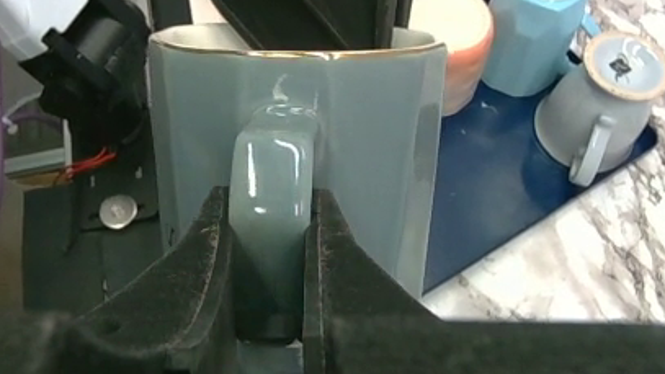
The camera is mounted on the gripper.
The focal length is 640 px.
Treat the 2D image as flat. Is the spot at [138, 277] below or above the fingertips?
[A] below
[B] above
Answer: A
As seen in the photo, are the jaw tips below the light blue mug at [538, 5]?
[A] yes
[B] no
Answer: A
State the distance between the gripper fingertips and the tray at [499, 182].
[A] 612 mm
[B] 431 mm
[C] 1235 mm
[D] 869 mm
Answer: B
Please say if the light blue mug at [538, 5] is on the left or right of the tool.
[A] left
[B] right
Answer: B
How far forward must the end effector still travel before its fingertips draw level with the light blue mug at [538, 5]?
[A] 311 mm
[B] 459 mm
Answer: A
